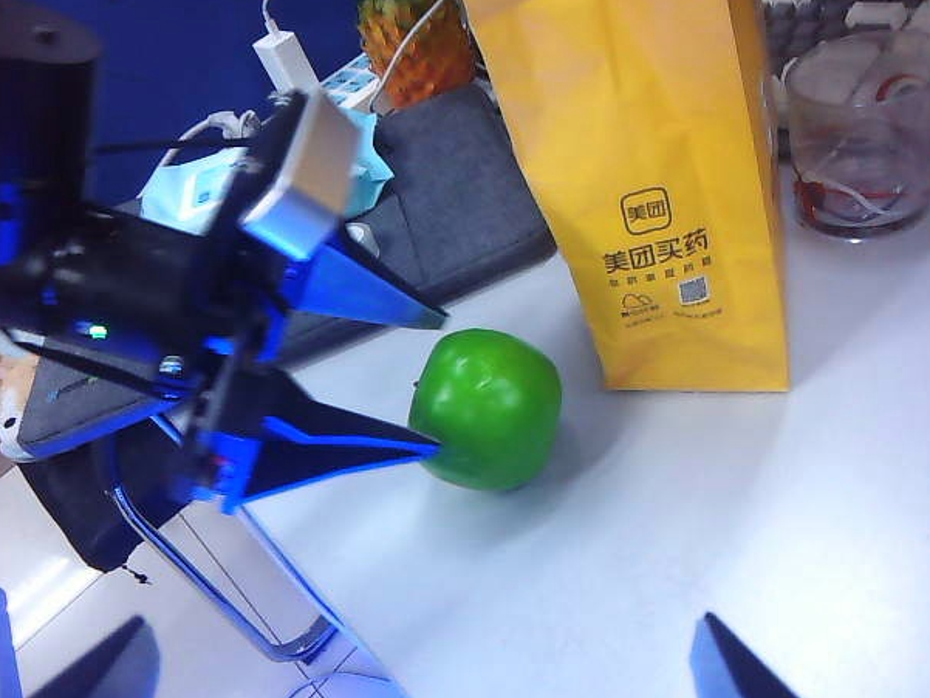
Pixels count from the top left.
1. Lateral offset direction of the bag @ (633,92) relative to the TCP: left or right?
right
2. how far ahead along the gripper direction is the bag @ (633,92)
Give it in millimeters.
211
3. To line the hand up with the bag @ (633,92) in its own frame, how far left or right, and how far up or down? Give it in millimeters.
57 to the right; 28 up
